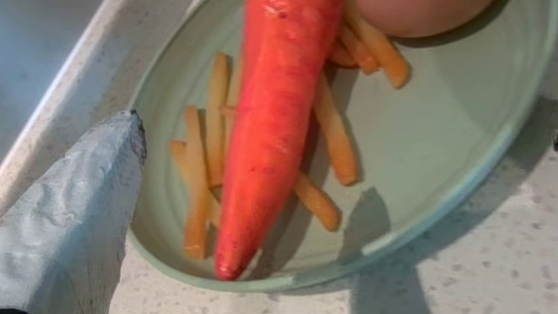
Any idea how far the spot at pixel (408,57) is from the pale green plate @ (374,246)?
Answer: roughly 100 mm
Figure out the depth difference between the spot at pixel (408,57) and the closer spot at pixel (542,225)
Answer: 64 mm more distance.
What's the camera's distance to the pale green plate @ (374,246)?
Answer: 158 mm.
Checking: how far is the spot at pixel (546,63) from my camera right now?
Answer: Roughly 159 mm from the viewpoint.
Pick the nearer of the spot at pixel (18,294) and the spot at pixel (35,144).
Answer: That would be the spot at pixel (18,294).
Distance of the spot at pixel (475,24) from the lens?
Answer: It's 216 mm away.
